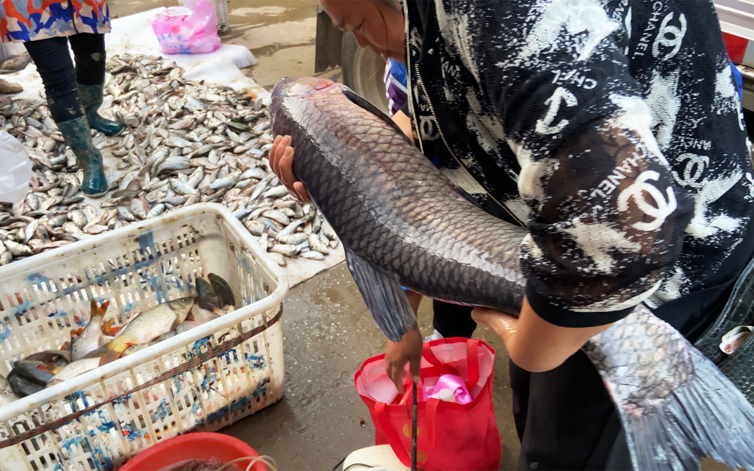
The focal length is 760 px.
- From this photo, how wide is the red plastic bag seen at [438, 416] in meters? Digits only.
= 0.30
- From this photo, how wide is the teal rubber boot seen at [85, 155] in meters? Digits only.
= 0.09
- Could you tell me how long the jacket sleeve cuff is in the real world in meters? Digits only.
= 0.12
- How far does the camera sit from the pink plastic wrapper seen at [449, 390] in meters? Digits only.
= 1.71
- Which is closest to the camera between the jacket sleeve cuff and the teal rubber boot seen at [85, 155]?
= jacket sleeve cuff
